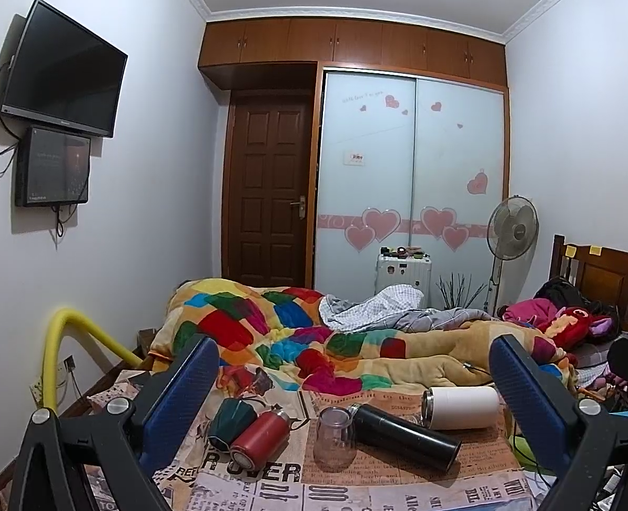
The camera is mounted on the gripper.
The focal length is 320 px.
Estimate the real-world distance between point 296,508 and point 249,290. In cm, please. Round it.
roughly 97 centimetres

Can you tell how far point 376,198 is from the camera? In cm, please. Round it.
Close to 232 centimetres.

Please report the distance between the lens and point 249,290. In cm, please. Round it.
Estimated at 128 centimetres.

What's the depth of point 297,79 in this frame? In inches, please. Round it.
It's 99 inches away.

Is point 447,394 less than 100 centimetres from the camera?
Yes.

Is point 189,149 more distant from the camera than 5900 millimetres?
No.

